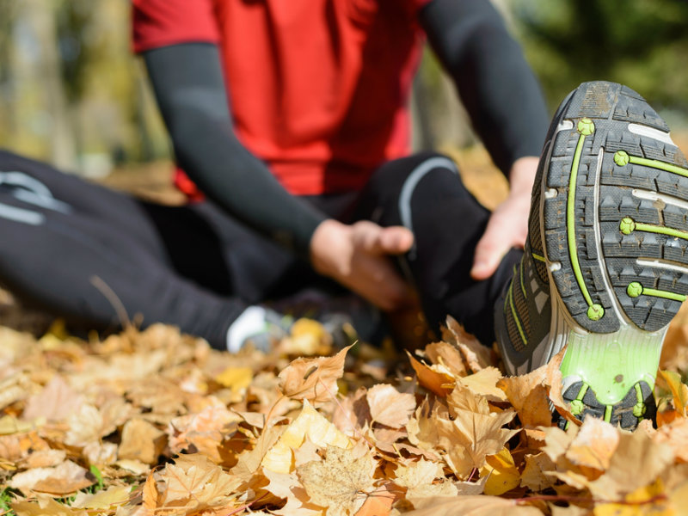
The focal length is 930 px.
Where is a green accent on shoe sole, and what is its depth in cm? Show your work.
Pixel: (573, 224)
Endpoints: (578, 124), (590, 318)
Span in the image = √((590 - 578)² + (318 - 124)²) = 194 px
Real span ≈ 12.8 cm
Depth = focal length × real span / span in the image = 930 × 12.8 / 194 = 61.4 cm
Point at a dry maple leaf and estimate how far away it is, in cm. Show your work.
Pixel: (476, 431)
Endpoints: (464, 477), (478, 396)
Span in the image = √((478 - 464)² + (477 - 396)²) = 82 px
Real span ≈ 5.6 cm
Depth = focal length × real span / span in the image = 930 × 5.6 / 82 = 63.5 cm
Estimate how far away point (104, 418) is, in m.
0.806
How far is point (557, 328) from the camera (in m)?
0.635
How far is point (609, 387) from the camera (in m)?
0.631
